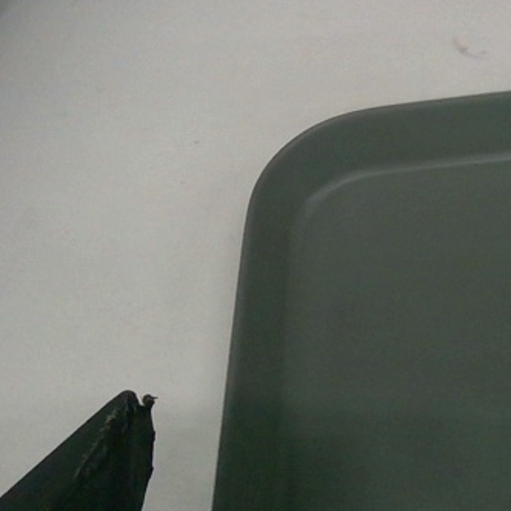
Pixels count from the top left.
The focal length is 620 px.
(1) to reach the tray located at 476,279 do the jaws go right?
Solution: yes
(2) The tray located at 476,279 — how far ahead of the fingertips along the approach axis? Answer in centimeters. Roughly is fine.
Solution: Estimated 6 cm.
